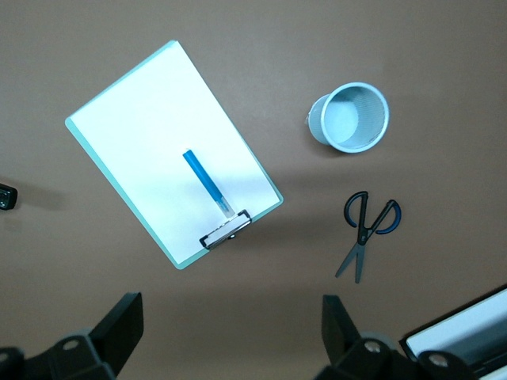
the blue marker fingertip range ... 346 mm
claw alignment to the white notepad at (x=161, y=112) ... 136 mm to the left; 146 mm up
the scissors horizontal side vs hand ... right
the white notepad camera range ... 487 mm
the scissors ahead of fingertips along the approach axis ... 354 mm
